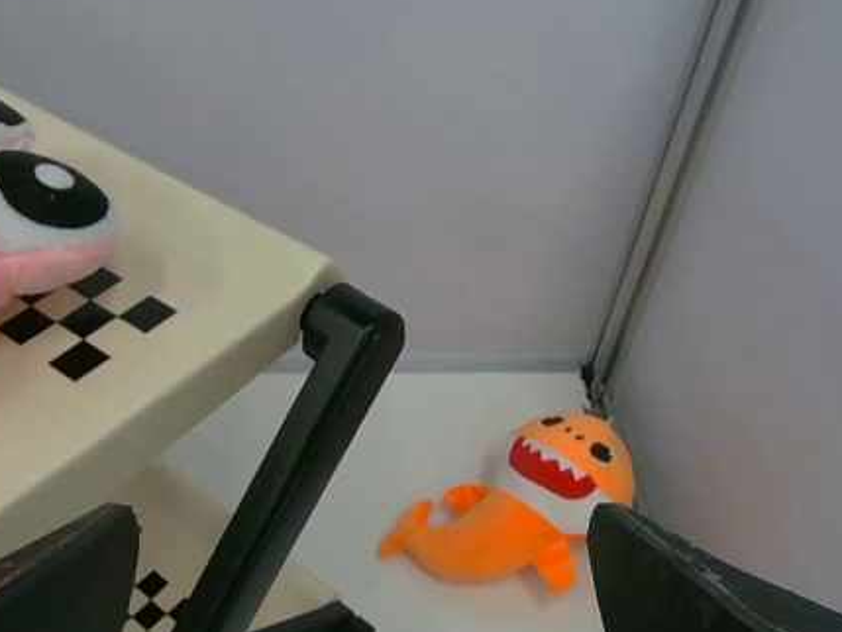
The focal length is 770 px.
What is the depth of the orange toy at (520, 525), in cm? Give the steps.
Real size: about 18.6 cm
Edge pixels: (447, 579), (626, 449)
Apparent size = sqrt((626 - 447)^2 + (579 - 449)^2) = 221 px
Distance from the camera = focal length * real size / apparent size = 770 * 18.6 / 221 = 64.8 cm
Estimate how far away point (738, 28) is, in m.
0.588
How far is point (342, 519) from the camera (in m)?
0.696
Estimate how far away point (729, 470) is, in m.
0.627
